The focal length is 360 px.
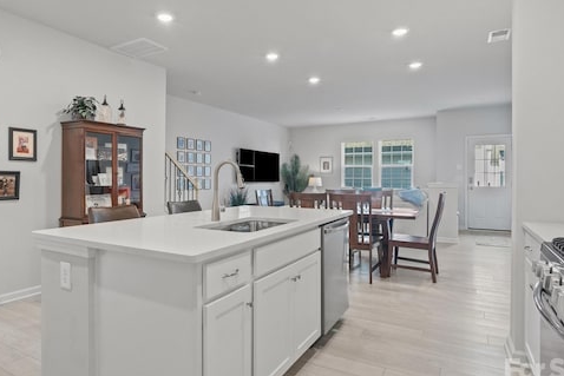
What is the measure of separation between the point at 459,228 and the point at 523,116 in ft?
21.7

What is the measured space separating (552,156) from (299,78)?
12.4 feet

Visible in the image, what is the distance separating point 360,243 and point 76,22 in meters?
3.76

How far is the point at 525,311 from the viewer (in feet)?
7.62

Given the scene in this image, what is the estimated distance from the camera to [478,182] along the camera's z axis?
8.13 meters

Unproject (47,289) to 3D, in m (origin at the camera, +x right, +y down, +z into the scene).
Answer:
(-1.13, 0.49, 1.67)

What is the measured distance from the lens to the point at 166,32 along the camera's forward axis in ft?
11.9

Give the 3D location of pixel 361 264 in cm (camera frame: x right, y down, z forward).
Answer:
(105, 102, 503)

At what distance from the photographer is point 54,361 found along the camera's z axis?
65.7 inches

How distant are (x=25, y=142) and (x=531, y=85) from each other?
404cm

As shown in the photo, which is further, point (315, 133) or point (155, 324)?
point (315, 133)

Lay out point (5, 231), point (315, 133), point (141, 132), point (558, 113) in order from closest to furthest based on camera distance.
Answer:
point (558, 113), point (5, 231), point (141, 132), point (315, 133)

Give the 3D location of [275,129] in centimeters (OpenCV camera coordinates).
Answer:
(-21, -165, 1007)

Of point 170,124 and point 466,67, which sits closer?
point 466,67

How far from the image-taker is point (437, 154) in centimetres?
840

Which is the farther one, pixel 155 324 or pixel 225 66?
pixel 225 66

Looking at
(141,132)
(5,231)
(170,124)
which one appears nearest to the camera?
(5,231)

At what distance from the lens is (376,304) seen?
3.43 m

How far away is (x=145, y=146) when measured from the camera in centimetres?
452

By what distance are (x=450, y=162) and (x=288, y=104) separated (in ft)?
12.4

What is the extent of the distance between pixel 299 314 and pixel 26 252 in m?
2.77

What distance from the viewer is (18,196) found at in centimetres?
320

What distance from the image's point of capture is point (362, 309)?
10.8 ft
